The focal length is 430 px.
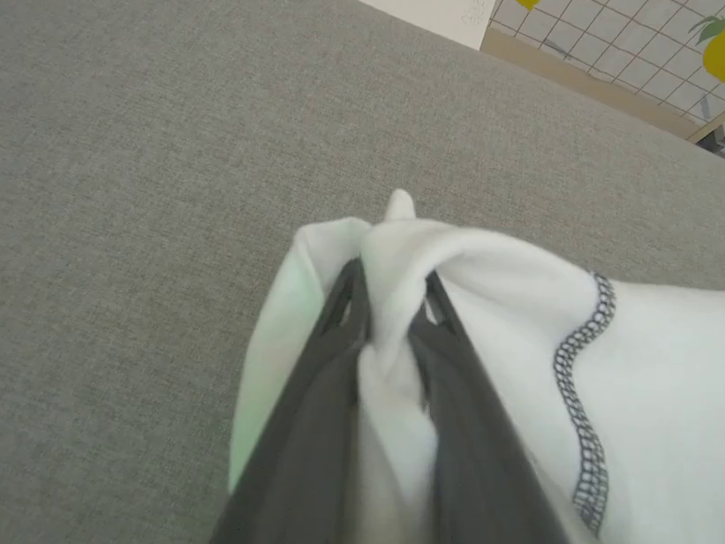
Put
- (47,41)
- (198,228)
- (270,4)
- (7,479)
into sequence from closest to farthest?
1. (7,479)
2. (198,228)
3. (47,41)
4. (270,4)

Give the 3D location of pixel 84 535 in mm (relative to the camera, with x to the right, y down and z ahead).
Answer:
(-91, 87, 145)

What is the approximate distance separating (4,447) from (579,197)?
27.9 cm

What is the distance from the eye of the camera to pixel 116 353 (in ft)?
0.542

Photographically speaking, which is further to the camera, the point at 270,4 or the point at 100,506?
the point at 270,4

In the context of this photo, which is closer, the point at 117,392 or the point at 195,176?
the point at 117,392

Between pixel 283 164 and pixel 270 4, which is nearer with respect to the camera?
pixel 283 164

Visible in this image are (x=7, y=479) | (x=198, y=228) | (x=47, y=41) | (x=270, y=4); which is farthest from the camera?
(x=270, y=4)

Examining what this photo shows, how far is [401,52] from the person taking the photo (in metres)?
0.259

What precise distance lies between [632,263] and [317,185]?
170mm

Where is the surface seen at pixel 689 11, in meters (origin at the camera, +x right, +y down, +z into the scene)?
(0.490, -0.391, 0.595)

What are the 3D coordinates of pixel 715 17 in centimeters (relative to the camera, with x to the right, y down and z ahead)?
(52.8, -38.0, 58.9)

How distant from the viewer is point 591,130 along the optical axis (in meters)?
0.269

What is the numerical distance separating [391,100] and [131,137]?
0.135 m

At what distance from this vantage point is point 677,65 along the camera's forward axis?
0.673 m

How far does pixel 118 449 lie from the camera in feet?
0.508

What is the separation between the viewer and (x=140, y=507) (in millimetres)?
150

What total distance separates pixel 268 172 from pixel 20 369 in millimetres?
124

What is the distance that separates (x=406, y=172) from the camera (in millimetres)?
218

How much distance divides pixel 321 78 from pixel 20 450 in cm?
21.1

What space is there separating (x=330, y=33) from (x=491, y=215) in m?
0.148

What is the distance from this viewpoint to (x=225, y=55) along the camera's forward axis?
228mm

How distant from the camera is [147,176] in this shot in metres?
0.193
